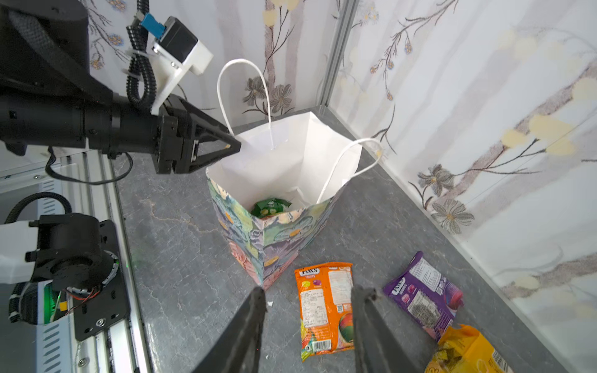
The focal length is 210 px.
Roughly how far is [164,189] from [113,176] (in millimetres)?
124

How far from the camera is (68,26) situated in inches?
6.11

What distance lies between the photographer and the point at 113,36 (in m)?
0.42

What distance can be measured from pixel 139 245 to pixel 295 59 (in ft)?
2.12

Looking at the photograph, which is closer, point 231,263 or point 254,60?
point 231,263

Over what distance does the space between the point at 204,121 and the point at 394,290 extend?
1.630 feet

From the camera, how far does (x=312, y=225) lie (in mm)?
327

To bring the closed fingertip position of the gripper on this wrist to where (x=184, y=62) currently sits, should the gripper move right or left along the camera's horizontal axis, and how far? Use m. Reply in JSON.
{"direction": "left", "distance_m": 0.130}

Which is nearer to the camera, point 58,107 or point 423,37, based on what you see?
point 58,107

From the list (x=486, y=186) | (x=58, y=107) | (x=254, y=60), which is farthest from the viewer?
(x=254, y=60)

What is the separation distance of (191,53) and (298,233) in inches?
9.61

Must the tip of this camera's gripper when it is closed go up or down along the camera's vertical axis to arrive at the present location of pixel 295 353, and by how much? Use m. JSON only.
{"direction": "down", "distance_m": 0.254}

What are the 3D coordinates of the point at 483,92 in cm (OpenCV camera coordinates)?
(39.9, -18.3, 47.7)

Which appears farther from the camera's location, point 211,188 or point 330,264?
point 330,264

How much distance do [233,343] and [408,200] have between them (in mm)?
678

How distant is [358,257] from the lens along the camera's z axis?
0.52 m

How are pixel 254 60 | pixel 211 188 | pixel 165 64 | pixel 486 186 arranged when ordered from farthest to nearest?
pixel 254 60 → pixel 486 186 → pixel 211 188 → pixel 165 64

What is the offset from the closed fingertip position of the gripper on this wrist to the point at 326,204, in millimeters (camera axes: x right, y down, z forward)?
(30, -18, 197)

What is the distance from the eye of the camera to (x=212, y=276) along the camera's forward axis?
438 mm

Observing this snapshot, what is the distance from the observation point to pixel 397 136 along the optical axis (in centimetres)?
68.4

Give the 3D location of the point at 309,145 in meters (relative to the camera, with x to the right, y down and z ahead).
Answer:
(0.006, -0.064, 0.417)

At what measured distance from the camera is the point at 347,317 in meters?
0.08

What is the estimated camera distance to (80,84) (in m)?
0.18

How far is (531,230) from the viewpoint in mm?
482

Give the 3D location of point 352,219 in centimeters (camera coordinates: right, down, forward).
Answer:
(12.5, 10.4, 57.8)

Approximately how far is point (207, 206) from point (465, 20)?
0.71 m

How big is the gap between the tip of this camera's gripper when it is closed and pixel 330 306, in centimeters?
38.1
